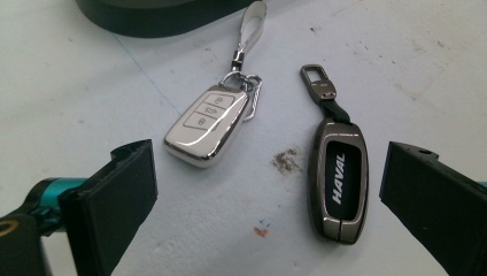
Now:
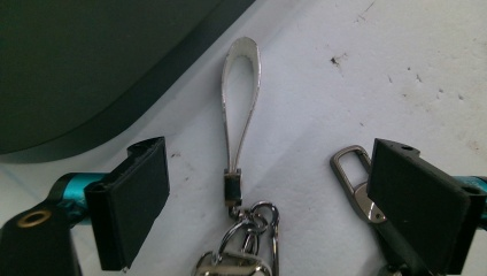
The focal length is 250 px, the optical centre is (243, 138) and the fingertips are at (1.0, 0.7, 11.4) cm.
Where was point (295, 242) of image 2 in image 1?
[270, 104]
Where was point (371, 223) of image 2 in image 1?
[320, 103]
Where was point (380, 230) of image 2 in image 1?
[326, 105]
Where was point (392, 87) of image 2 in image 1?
[347, 48]
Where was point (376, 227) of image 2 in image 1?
[323, 104]
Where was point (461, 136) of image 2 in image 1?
[390, 79]
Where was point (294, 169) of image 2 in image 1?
[276, 70]
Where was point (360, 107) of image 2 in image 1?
[324, 52]
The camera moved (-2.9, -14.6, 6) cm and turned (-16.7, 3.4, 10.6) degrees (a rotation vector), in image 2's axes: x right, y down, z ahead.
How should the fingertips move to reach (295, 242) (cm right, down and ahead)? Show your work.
Same point in image 1: (270, 104)
Lens distortion: small
Without the rotation = (270, 104) rotated by (16.7, -3.4, -10.6) degrees = (242, 22)
Parallax in y = 22 - 242 = -220 px
Pixels from centre = 22 - 138 = -116 px
Depth = (focal length × move down - pixels from centre × move ahead) / parallax = (250 × (-14.6) - (-116) × 6) / (-220) = (-3650 - (-696)) / (-220) = -2954 / (-220) = 13.4 cm
Right of the camera = (x - centre x) × depth / focal length = (295 - 243) × 13.4 / 250 = 2.8 cm
Down from the camera = (y - centre y) × depth / focal length = (242 - 138) × 13.4 / 250 = 5.6 cm
Offset = (right, down, depth) - fingertips = (2.8, 5.6, 13.4) - (1.0, 0.7, 11.4) = (1.8, 4.9, 2.0) cm
Between the fingers? no
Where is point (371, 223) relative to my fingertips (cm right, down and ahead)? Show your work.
Same point in image 1: (320, 103)
Lens distortion: small
Without the rotation = (320, 103) rotated by (16.7, -3.4, -10.6) degrees = (295, 11)
Parallax in y = 11 - 223 = -212 px
Pixels from centre = 11 - 138 = -127 px
Depth = (focal length × move down - pixels from centre × move ahead) / parallax = (250 × (-14.6) - (-127) × 6) / (-212) = (-3650 - (-762)) / (-212) = -2888 / (-212) = 13.6 cm
Right of the camera = (x - centre x) × depth / focal length = (371 - 243) × 13.6 / 250 = 7.0 cm
Down from the camera = (y - centre y) × depth / focal length = (223 - 138) × 13.6 / 250 = 4.6 cm
Offset = (right, down, depth) - fingertips = (7.0, 4.6, 13.6) - (1.0, 0.7, 11.4) = (6.0, 3.9, 2.2) cm
Between the fingers? no
